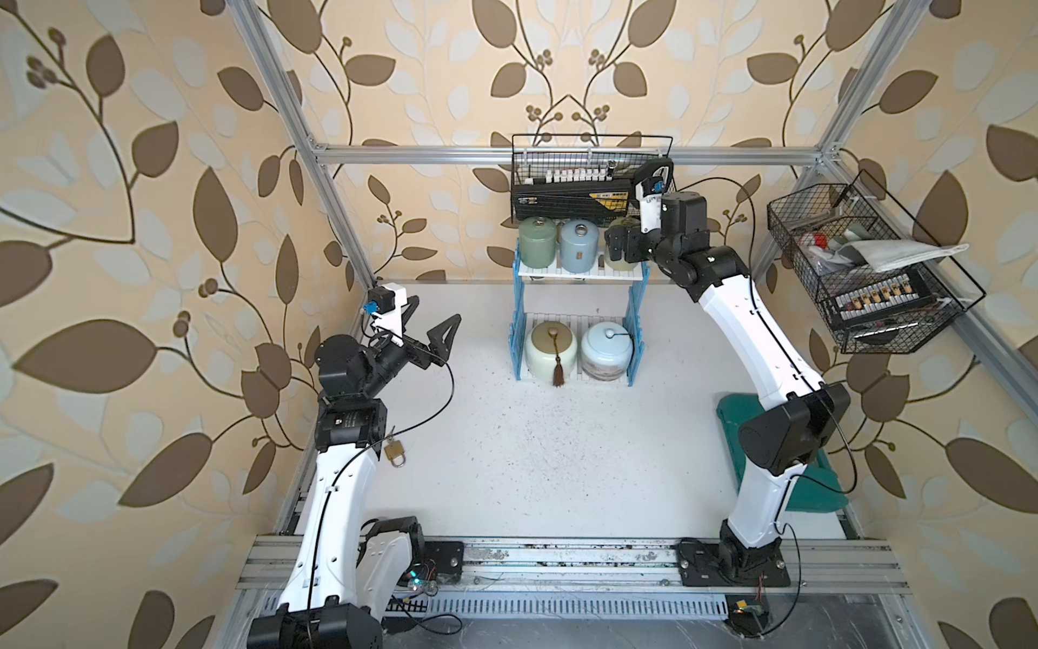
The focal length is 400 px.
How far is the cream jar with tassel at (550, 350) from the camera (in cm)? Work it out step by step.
Physical span ≈ 14.4 cm
Edge pixels: (550, 320), (550, 380)
Span in pixels = 380 − 320 = 60 px
Depth = focal length × physical span / span in pixels = 400 × 14.4 / 60 = 96.0 cm
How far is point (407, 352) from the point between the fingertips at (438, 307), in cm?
10.5
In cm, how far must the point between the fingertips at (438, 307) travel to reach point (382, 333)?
13.2
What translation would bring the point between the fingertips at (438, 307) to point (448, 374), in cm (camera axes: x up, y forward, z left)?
-10.1, -12.6, -4.6
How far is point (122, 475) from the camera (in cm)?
54.0
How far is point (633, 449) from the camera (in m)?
0.90
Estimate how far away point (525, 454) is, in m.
0.89
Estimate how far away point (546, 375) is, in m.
0.96
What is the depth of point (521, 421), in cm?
94.6
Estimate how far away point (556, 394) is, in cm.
98.7
